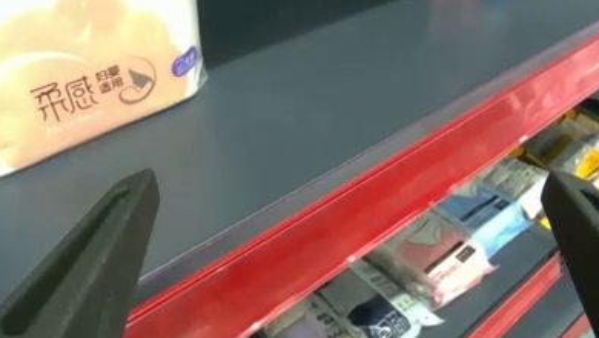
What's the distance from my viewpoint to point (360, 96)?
32 centimetres
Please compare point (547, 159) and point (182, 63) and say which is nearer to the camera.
point (182, 63)
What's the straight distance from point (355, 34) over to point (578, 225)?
30 centimetres
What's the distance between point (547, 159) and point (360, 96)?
69 centimetres
